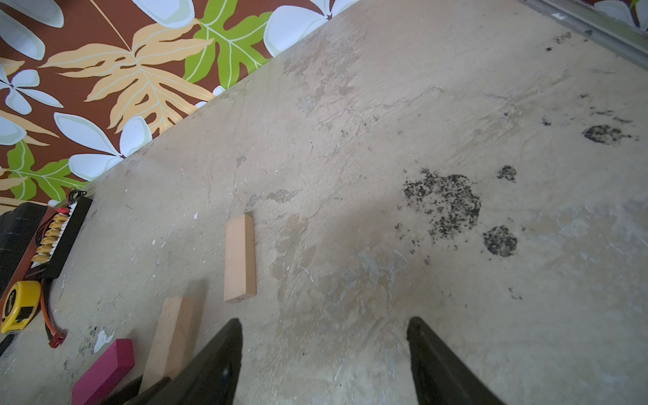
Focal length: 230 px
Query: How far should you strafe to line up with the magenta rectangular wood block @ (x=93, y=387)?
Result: 220 millimeters to the left, approximately.
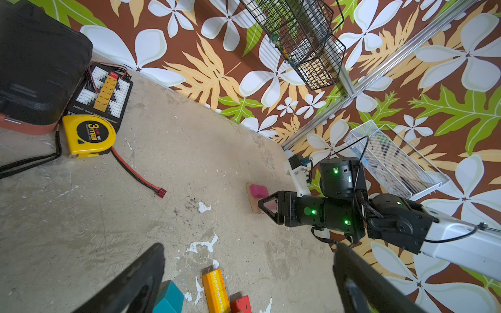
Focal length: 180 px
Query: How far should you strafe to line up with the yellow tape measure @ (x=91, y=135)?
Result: 223 millimeters to the left, approximately.
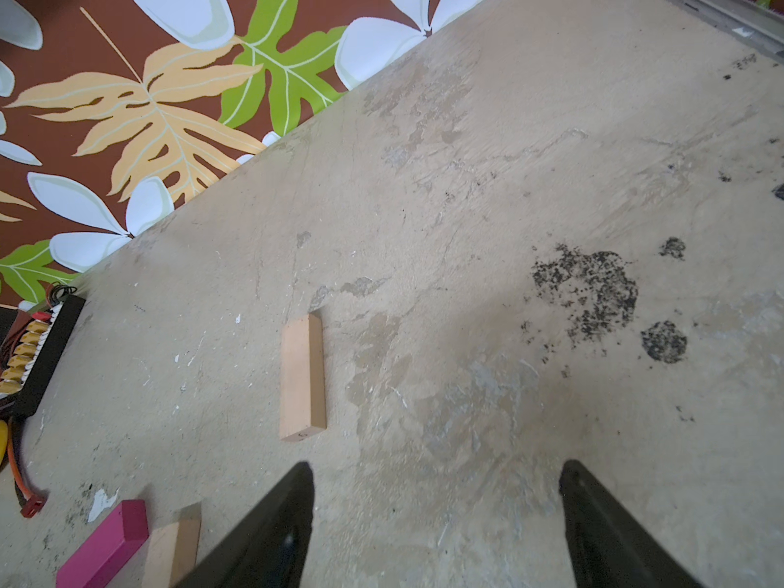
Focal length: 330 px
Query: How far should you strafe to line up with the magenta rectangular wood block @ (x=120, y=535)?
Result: 208 millimeters to the left, approximately.
